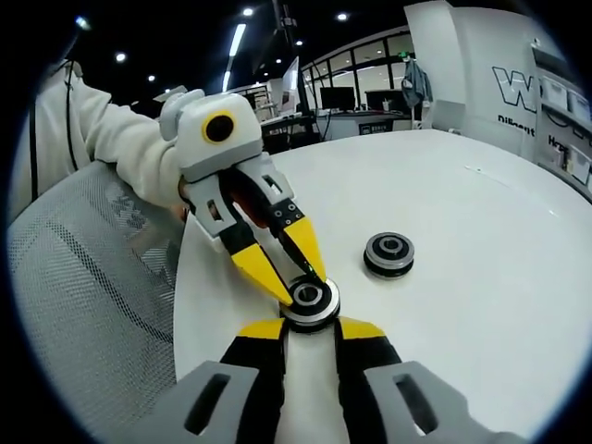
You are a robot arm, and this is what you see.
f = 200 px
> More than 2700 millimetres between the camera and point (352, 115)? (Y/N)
N.
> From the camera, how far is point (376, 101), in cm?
Close to 257.4 centimetres.
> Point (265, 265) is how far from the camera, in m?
0.121 metres.
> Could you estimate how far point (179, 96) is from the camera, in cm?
Roughly 11.6 centimetres from the viewpoint.
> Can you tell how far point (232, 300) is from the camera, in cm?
Roughly 15.1 centimetres from the viewpoint.
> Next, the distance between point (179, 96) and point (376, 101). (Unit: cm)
approx 338.8 centimetres
